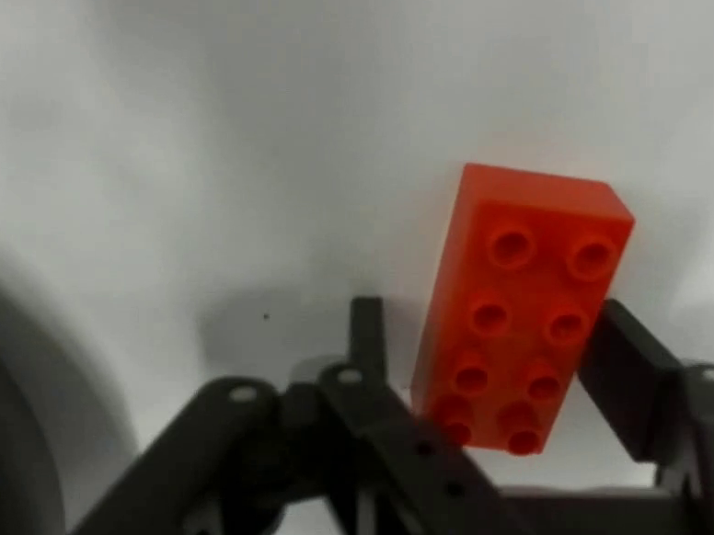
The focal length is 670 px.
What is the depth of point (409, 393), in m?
0.17
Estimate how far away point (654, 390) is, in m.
0.13
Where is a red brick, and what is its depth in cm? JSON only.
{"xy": [523, 305], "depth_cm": 13.7}
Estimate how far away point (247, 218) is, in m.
0.15
